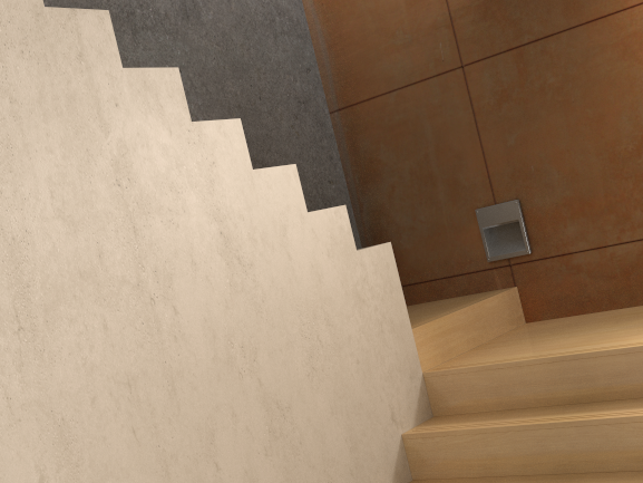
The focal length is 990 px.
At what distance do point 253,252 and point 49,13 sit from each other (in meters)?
1.02

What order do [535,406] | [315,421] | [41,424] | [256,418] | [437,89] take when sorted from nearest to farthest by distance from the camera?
[41,424] < [256,418] < [315,421] < [535,406] < [437,89]

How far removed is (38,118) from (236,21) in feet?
7.44

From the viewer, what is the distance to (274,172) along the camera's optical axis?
348cm

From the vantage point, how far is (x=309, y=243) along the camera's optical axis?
356cm

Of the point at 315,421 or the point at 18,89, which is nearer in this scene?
the point at 18,89

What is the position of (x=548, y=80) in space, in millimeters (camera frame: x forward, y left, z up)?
(4589, -1013, 718)

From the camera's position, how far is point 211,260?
3128mm

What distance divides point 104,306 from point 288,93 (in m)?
2.50

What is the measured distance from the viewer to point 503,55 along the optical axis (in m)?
4.69

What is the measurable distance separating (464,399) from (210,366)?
50.2 inches

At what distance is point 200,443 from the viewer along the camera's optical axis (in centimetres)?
293

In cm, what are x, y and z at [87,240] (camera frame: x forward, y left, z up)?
(273, 66, 0)

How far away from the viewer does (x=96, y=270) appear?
2.74 meters

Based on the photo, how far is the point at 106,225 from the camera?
2801 millimetres

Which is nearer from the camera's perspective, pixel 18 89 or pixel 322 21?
pixel 18 89

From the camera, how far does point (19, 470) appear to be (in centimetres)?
241

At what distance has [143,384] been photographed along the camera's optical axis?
9.17 feet

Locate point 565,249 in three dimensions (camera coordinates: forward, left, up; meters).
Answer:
(4.65, -1.11, -0.04)

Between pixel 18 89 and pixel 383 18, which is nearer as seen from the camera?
pixel 18 89

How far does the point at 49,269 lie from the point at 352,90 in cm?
285

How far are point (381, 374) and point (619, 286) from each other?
1.37m

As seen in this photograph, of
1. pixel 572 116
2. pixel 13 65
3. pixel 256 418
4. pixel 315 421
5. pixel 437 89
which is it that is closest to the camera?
pixel 13 65
